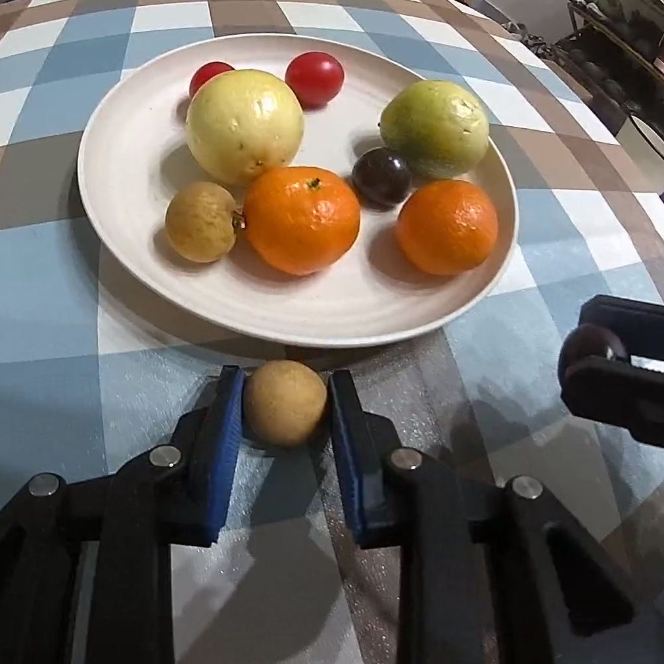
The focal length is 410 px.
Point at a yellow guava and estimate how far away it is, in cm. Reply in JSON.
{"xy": [245, 125], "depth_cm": 13.5}
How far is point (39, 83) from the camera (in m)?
0.21
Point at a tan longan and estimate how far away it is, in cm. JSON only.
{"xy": [284, 403], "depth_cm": 10.9}
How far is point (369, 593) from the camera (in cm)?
9.7
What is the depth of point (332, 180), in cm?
13.6
